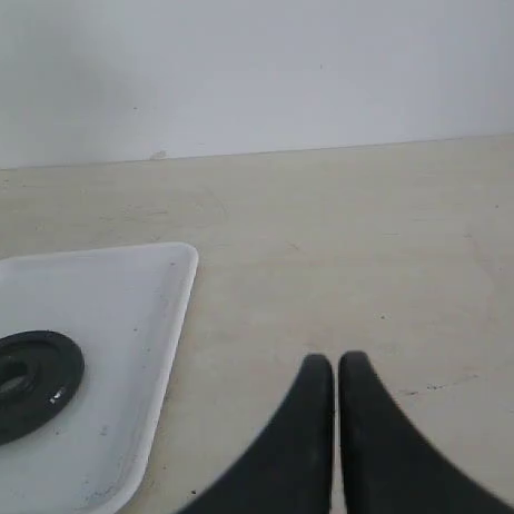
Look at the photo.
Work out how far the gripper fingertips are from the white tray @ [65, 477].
26.3cm.

